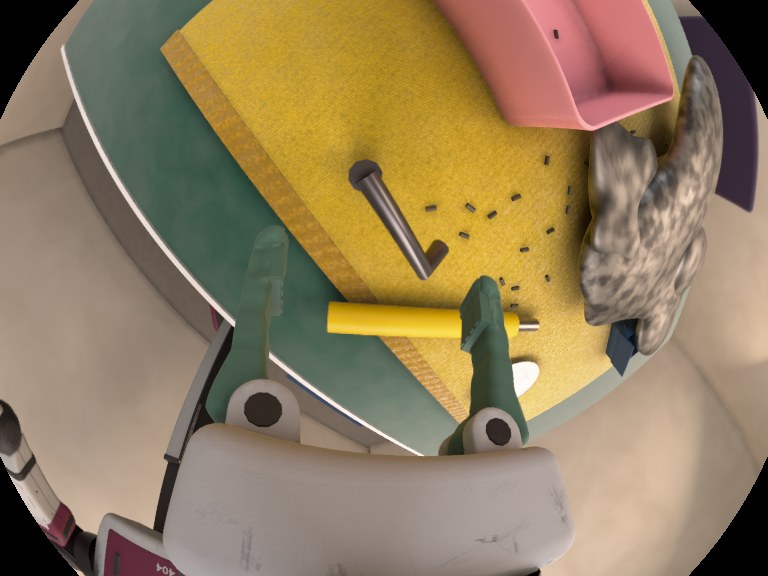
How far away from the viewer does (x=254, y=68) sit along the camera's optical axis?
15.2 centimetres

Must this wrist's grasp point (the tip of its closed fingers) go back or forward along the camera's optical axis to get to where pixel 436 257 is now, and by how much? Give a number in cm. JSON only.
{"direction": "forward", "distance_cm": 4.9}

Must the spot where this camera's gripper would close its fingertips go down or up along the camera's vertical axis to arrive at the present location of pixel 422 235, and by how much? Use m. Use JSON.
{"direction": "up", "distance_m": 0.047}

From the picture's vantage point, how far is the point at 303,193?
229mm

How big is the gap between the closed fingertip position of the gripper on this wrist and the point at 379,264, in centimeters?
14.5

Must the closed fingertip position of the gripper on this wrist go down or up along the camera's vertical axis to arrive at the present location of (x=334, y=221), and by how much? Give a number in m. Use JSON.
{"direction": "up", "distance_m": 0.059}

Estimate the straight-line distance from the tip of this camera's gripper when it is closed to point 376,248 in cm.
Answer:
13.7

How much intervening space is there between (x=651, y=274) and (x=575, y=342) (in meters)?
0.226

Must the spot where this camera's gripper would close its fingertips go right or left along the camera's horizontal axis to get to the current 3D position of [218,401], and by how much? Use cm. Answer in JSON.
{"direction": "left", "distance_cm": 4.0}

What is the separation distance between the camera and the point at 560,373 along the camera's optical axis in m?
0.462

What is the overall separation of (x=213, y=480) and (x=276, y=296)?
0.078 meters

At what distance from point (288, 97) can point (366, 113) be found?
0.250ft

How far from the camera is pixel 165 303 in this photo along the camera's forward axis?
1096 millimetres

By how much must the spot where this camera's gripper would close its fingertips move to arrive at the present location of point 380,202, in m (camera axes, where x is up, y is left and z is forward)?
(0.044, 0.001, 0.014)

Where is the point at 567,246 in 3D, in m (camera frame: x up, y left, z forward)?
(0.058, -0.256, 0.285)

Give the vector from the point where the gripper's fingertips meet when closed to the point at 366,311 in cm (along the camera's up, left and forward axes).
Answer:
(-3.5, 1.8, 14.4)

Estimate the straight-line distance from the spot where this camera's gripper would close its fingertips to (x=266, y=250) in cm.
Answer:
6.1

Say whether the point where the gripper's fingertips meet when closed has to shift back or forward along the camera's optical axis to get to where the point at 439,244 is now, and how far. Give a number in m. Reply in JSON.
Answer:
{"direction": "forward", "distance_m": 0.053}

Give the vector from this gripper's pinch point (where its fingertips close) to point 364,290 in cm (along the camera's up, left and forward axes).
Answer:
(-1.2, 2.1, 15.8)

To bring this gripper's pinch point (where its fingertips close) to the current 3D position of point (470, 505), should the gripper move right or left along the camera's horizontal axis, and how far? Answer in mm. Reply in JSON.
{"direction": "right", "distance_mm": 17}
